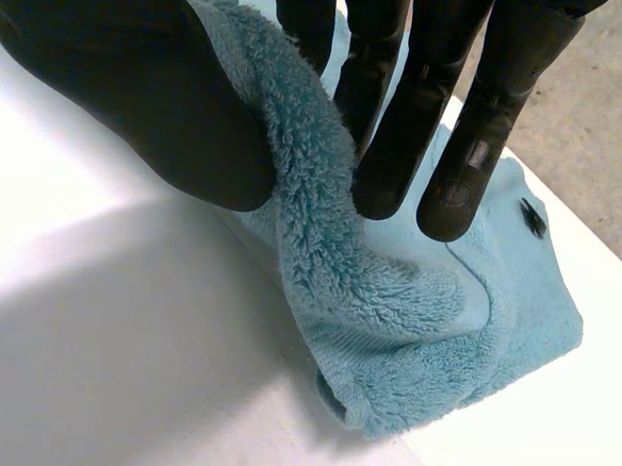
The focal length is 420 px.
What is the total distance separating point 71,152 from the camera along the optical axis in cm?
22.0

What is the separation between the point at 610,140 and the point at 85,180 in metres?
0.607

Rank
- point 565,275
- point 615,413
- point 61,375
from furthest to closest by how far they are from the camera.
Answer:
point 565,275, point 615,413, point 61,375

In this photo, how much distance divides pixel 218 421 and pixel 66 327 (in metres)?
0.078

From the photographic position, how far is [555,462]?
0.896ft

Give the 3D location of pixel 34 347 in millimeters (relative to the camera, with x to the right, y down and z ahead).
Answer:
(-113, 47, 171)

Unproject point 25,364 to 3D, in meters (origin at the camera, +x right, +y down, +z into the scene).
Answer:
(-0.114, 0.052, 0.167)

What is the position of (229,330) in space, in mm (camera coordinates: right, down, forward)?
(-41, 49, 212)

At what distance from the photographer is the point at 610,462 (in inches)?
11.78

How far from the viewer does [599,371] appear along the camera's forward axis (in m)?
0.378

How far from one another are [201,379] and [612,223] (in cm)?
59.7

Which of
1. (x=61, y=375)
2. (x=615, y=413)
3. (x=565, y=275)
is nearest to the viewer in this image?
(x=61, y=375)

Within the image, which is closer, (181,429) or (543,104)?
(181,429)

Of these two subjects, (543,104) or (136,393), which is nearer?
(136,393)

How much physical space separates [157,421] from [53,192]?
0.397ft

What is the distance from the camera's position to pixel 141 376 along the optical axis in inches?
7.21

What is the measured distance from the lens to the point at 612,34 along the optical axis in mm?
504

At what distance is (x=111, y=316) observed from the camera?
0.190 metres

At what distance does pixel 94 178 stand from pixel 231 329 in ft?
0.351

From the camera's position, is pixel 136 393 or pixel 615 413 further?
pixel 615 413

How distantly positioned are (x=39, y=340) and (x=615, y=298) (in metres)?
0.570

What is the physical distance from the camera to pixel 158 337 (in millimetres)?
195

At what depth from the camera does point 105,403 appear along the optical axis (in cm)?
17.2
